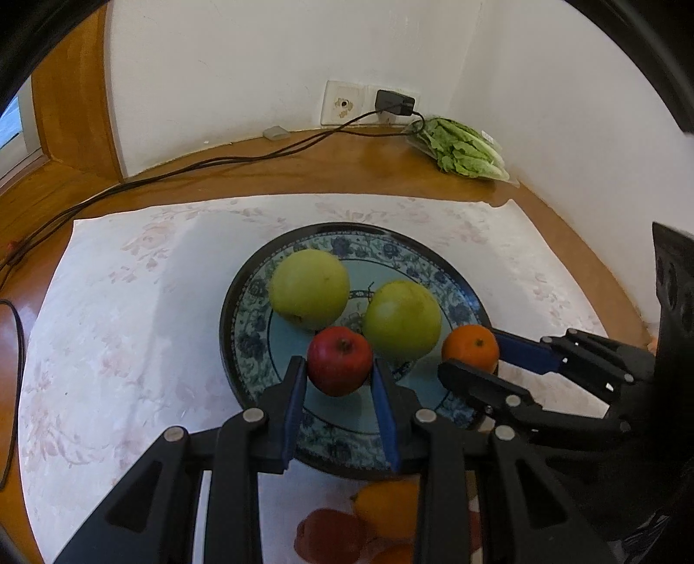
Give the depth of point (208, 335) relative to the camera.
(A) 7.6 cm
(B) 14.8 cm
B

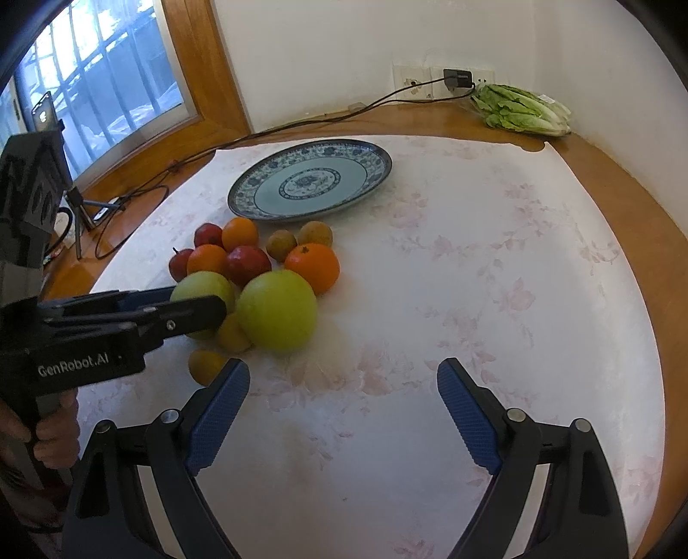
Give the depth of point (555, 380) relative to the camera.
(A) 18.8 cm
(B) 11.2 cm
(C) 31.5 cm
B

